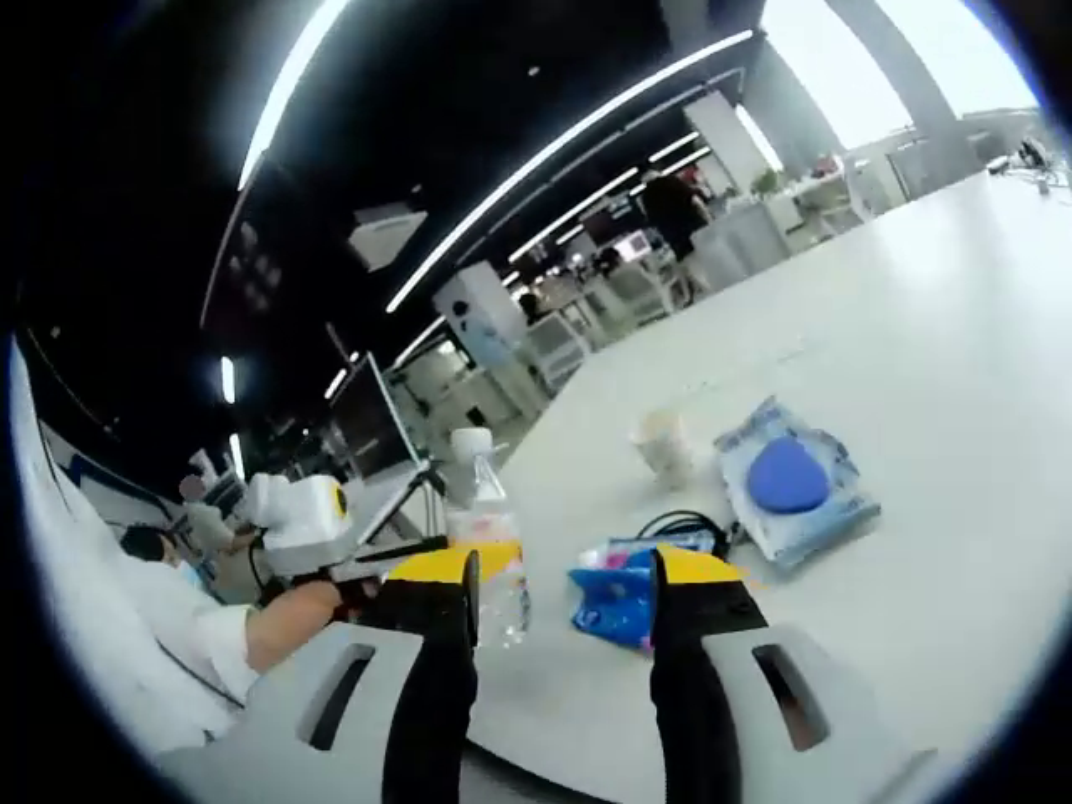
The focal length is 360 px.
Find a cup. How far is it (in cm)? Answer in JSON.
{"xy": [660, 443], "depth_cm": 37.4}
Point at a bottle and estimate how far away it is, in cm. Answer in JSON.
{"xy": [486, 526], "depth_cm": 23.0}
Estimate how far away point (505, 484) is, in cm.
73.9
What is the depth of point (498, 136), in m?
3.018
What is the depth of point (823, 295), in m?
0.551
